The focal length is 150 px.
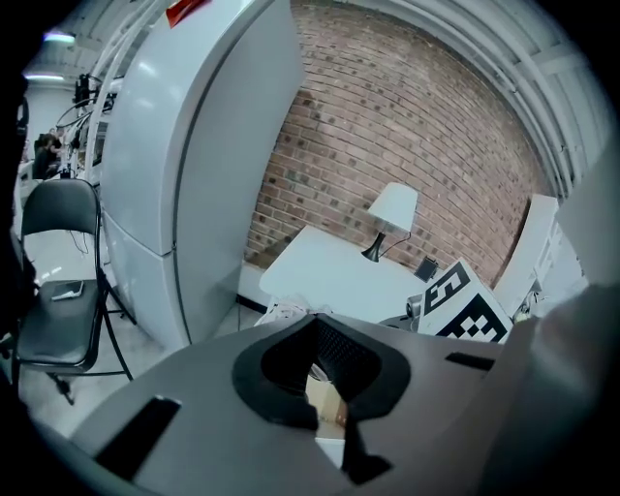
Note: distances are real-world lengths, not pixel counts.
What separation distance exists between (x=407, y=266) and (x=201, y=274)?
3.657 ft

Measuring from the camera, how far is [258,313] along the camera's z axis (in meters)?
1.011

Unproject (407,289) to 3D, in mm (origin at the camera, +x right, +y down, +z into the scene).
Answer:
(388, 175, 532)

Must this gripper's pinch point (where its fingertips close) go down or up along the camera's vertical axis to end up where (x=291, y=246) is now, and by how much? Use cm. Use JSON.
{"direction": "up", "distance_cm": 5.4}

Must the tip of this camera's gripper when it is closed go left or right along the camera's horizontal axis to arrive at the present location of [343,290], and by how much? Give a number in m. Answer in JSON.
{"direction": "right", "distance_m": 0.072}

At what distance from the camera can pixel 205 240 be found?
0.448m

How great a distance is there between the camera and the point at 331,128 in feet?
2.107

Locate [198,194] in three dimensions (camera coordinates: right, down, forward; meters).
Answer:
(-0.315, -0.145, 0.332)

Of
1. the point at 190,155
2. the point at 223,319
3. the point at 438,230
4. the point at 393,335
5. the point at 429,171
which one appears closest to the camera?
the point at 393,335

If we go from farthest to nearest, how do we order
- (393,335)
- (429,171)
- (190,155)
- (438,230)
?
(438,230) → (429,171) → (190,155) → (393,335)

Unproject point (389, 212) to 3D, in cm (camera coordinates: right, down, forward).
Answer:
(31.3, -13.8, 54.9)

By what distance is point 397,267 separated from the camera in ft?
2.459

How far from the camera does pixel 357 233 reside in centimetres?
82.3

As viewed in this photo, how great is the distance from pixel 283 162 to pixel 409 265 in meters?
0.993

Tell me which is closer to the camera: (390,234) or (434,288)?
(434,288)

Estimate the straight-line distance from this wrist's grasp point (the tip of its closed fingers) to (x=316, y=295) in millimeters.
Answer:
201

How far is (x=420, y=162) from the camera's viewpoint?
2.129 ft

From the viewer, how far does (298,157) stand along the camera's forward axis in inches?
27.89

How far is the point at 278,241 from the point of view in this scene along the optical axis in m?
0.878

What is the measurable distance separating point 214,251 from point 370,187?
80.8 cm

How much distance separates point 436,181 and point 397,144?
319 millimetres

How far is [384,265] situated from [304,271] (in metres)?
0.494

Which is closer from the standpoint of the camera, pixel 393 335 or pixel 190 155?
pixel 393 335

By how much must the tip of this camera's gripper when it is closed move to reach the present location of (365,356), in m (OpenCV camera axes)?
(0.017, -0.001, -0.052)

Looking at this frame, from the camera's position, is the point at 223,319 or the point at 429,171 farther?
the point at 223,319

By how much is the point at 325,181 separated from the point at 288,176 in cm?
20.1

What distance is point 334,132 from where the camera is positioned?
2.127 ft
